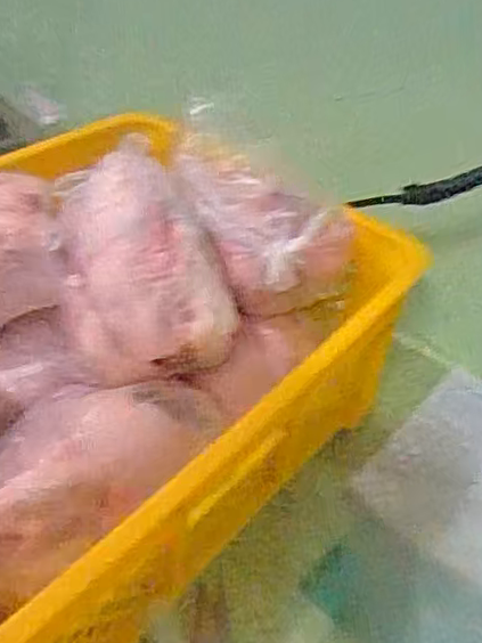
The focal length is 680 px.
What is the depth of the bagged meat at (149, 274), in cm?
50.6
